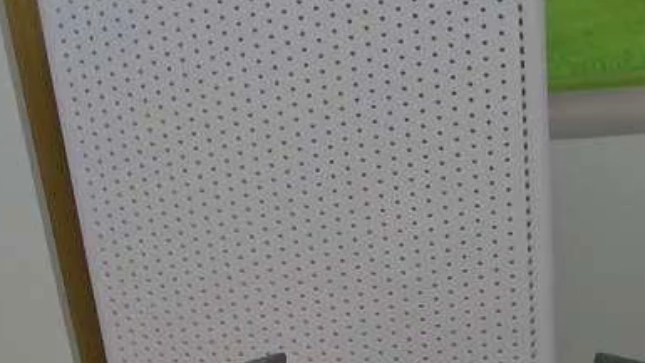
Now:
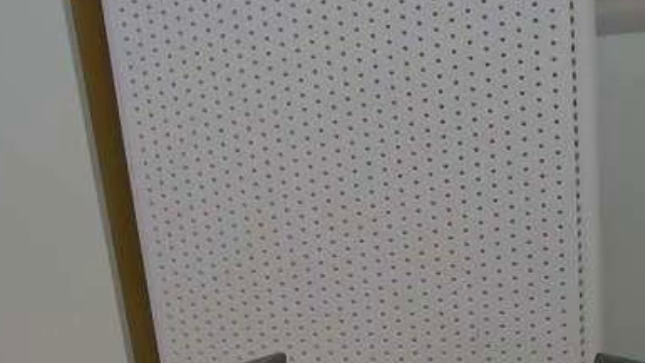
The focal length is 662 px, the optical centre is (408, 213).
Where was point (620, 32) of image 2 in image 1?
[579, 137]
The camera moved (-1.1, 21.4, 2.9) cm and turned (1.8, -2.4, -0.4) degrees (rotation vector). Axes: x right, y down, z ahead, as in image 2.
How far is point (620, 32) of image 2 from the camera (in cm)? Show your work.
Same point in image 1: (579, 137)
Lens distortion: small
With the camera's turn undone = (579, 137) rotated by (-1.8, 2.4, 0.4) degrees = (609, 159)
Shift in y = 159 − 32 = 127 px
Pixels from centre = 159 − 213 = -54 px
Depth = (focal length × move down − pixels from centre × move ahead) ÷ shift = (662 × 21.4 − (-54) × 2.9) ÷ 127 = (14166.8 − (-156.6)) ÷ 127 = 14323.4 ÷ 127 = 112.8 cm
